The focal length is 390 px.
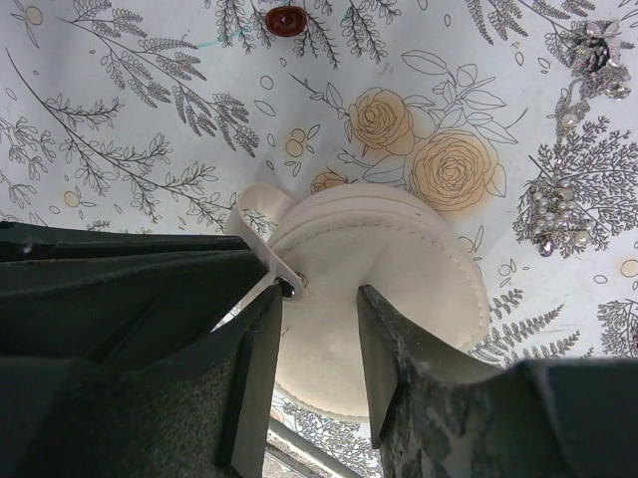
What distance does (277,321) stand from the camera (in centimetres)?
12.6

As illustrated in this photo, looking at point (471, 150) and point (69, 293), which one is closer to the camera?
point (69, 293)

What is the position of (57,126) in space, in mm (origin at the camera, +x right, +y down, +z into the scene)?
(-139, -61, 202)

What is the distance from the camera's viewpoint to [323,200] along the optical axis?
150mm

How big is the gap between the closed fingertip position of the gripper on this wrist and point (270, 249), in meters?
0.03

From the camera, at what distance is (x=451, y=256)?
0.461 ft

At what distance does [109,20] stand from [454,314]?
203 mm

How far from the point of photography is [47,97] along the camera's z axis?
0.20m

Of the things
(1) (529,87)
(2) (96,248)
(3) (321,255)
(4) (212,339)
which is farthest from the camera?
(1) (529,87)

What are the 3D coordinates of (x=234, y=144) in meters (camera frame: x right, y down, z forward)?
(-0.043, -0.049, 0.192)

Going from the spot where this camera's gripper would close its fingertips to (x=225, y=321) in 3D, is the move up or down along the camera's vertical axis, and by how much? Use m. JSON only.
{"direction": "down", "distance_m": 0.023}

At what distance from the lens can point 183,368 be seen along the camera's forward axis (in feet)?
0.23

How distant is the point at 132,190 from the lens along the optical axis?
0.682ft

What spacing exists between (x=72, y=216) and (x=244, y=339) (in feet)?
0.59

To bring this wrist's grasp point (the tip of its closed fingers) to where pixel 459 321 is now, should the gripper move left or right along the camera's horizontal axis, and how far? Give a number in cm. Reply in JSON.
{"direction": "right", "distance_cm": 5.3}

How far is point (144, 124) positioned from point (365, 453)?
231 millimetres

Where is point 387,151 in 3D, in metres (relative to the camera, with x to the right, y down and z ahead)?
(0.030, -0.043, 0.183)

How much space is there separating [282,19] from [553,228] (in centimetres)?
15.6

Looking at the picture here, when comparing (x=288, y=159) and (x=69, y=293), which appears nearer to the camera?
(x=69, y=293)

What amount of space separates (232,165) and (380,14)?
96 millimetres

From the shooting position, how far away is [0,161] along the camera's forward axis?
0.21 m

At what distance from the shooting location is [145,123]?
0.20 meters

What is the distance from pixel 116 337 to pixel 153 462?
8.8cm

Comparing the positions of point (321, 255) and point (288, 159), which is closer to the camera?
point (321, 255)

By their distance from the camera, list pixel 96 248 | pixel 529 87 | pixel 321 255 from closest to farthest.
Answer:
pixel 96 248 → pixel 321 255 → pixel 529 87

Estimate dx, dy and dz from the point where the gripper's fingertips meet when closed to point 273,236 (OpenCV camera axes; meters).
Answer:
(-0.018, -0.021, 0.003)

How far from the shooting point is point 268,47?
0.576 ft
